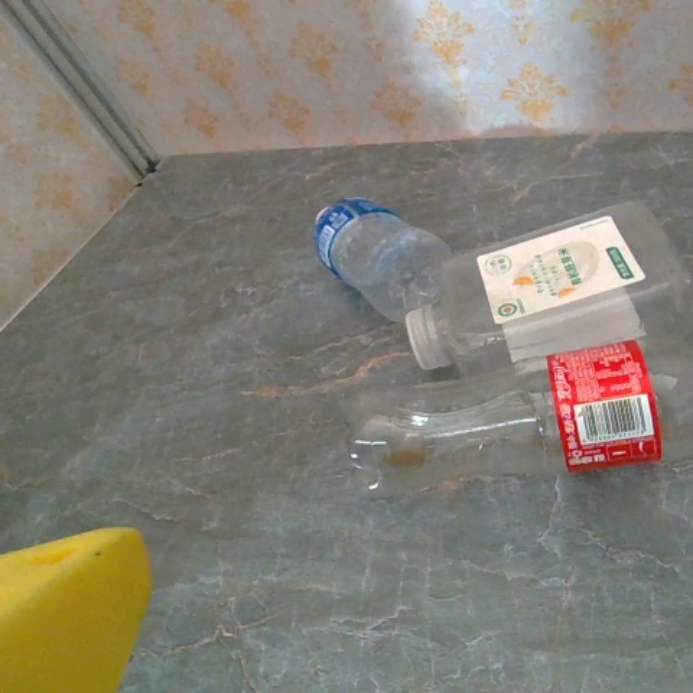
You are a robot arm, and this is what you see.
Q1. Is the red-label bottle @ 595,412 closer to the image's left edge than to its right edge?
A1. no

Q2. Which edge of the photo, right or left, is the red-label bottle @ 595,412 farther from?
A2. left

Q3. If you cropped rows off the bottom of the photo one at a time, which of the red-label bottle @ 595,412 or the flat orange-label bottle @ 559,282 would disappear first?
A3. the red-label bottle

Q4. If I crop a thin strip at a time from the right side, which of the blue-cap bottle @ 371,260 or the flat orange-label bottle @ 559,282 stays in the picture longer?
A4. the blue-cap bottle

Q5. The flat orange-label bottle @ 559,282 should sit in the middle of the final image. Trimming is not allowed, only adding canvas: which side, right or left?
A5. right

